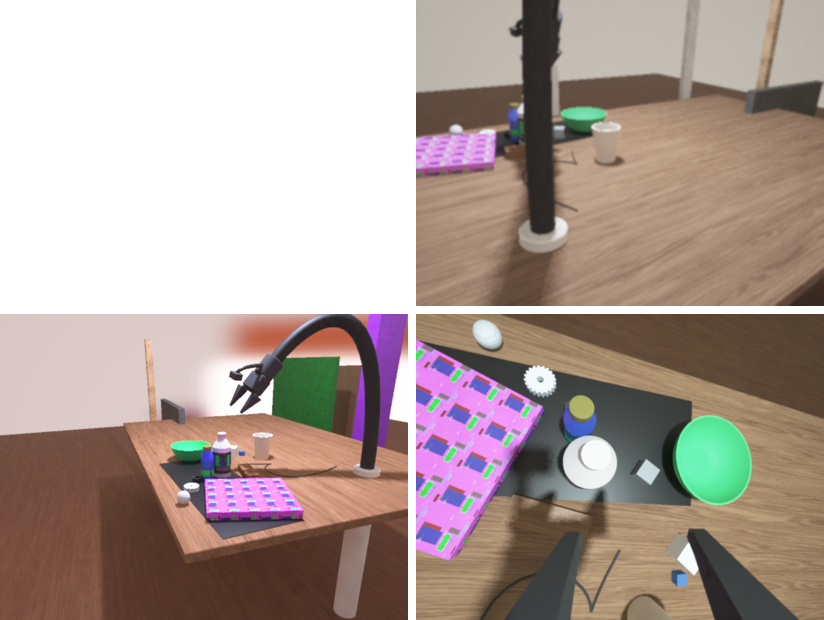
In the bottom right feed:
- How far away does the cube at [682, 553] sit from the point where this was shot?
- The camera is 0.323 metres from the cube at [682, 553].
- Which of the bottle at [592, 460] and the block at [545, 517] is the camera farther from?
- I'd go with the block.
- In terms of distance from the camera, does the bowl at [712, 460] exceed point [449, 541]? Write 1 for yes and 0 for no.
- 1
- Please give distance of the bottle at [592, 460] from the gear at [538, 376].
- About 0.235 metres.
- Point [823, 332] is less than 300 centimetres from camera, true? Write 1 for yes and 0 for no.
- 1
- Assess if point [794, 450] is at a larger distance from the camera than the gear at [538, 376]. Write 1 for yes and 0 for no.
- 1
